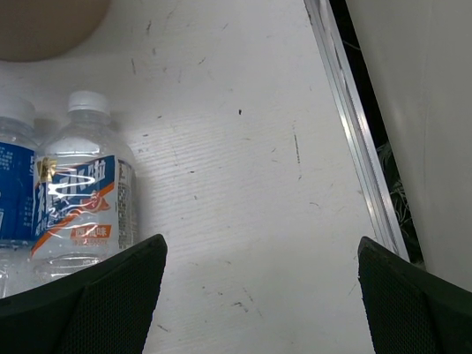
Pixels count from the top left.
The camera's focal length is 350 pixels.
What distance along the pointing axis separates the jaws from the blue label located at x=13, y=161? In centimetres, please.

9.5 cm

lateral delta fingertips to the blue label located at x=13, y=161
In centimetres, please.

left: 18.1 cm

